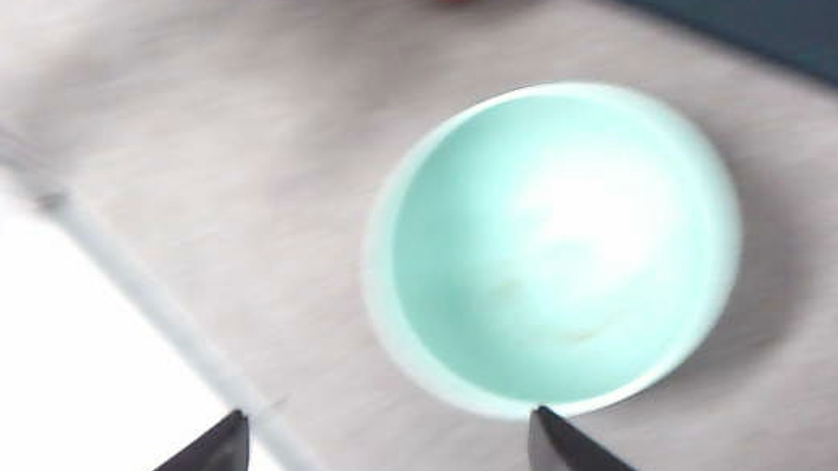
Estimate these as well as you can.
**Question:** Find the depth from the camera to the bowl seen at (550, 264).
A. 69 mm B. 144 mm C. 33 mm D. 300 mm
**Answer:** D

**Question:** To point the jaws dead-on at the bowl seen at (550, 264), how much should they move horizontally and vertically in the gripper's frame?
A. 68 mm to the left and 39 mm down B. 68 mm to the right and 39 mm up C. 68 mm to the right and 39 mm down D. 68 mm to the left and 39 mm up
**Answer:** C

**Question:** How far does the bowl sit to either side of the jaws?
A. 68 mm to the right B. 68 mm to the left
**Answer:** A

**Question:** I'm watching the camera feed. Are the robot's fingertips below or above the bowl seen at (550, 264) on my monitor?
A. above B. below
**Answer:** B

